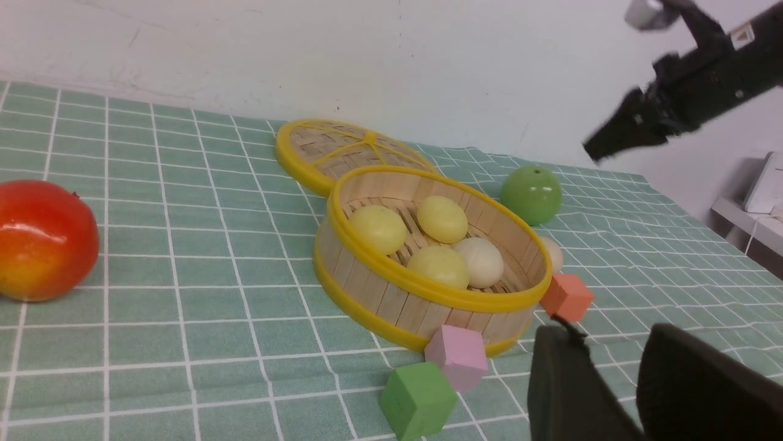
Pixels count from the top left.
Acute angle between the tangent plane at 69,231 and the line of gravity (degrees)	52
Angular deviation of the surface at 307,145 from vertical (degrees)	89
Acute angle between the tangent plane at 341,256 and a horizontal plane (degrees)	88
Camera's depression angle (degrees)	27
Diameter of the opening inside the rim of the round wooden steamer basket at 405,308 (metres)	0.22
